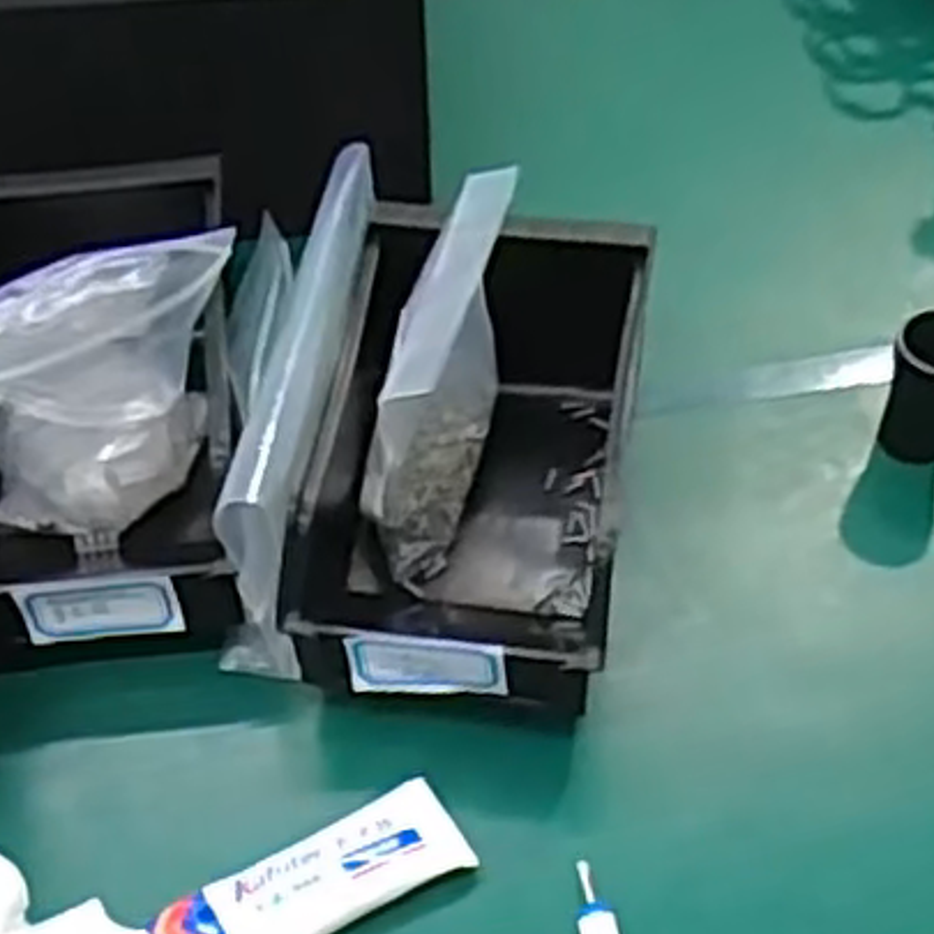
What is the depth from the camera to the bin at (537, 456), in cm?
50.5
